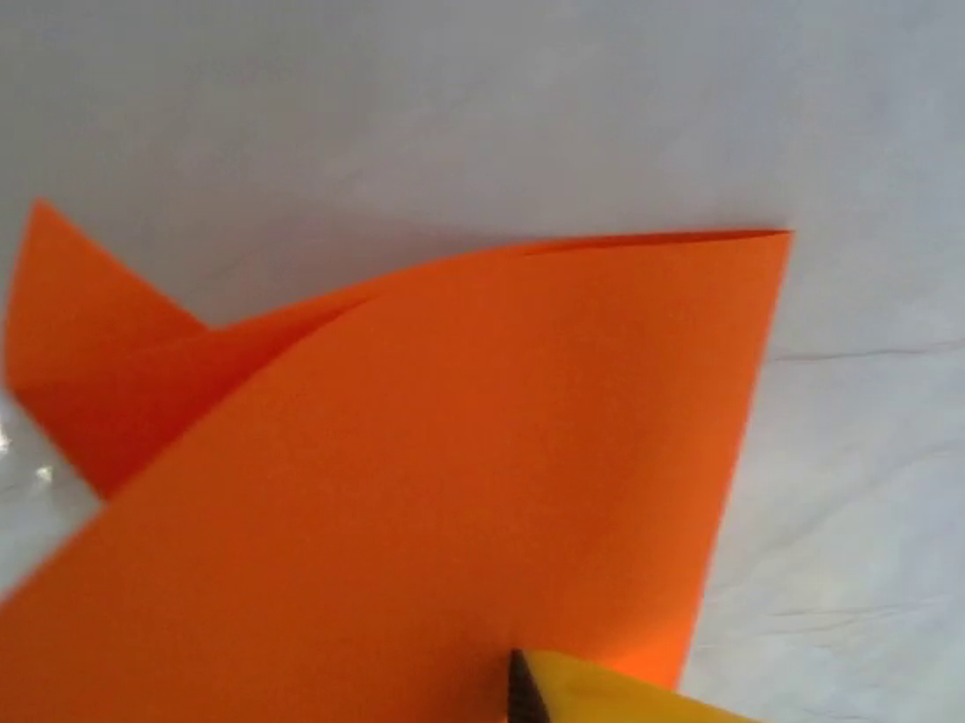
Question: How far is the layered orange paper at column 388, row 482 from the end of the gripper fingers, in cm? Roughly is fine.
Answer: 3 cm.

